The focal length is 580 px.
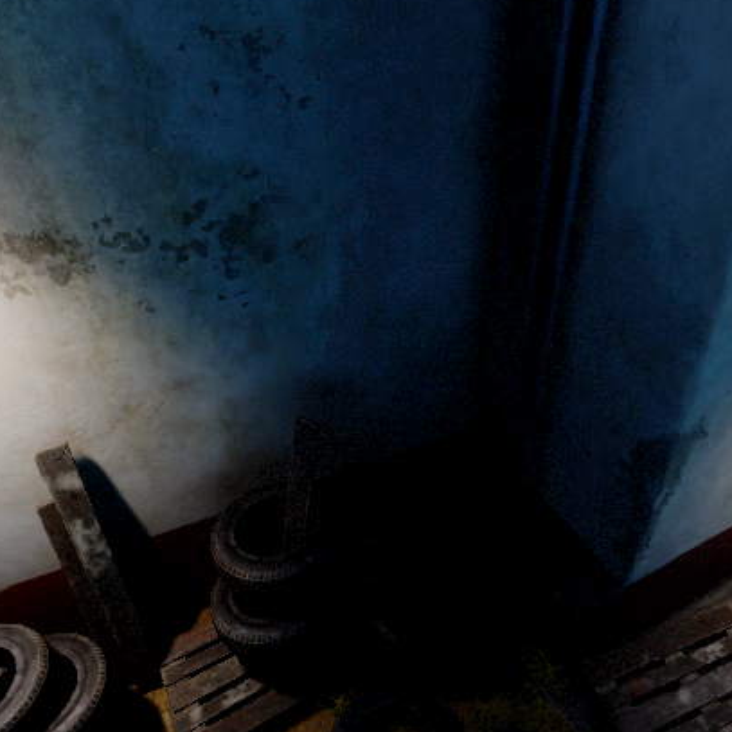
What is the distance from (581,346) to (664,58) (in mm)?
1408

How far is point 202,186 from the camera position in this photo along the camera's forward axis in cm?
277

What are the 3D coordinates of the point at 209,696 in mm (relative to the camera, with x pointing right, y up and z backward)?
(-924, -2029, -3670)

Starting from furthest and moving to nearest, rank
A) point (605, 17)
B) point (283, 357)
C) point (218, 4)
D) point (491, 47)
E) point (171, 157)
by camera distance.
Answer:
point (283, 357) → point (491, 47) → point (171, 157) → point (218, 4) → point (605, 17)

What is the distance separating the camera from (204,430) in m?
3.45

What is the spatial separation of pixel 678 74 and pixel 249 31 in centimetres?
175

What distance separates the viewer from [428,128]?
3012 millimetres

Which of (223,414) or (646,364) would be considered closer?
(646,364)

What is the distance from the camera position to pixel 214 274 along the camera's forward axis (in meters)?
3.00

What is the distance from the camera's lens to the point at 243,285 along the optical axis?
3.09 meters

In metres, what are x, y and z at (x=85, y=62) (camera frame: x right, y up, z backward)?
(-1.04, 1.15, -2.39)

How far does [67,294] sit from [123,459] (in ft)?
3.26

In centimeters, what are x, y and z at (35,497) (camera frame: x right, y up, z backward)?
(-168, -69, -327)

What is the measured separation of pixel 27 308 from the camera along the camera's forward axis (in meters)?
2.78

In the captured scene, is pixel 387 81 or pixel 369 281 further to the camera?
pixel 369 281

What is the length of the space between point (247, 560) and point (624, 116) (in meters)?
2.79

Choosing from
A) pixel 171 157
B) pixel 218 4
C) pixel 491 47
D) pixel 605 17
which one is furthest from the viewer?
pixel 491 47

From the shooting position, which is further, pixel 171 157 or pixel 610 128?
pixel 171 157

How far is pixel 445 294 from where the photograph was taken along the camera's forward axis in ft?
11.8

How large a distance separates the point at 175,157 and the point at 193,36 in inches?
19.0

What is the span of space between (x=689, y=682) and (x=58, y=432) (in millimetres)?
3878

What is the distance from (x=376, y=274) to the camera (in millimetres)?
3346

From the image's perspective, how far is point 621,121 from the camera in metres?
2.38
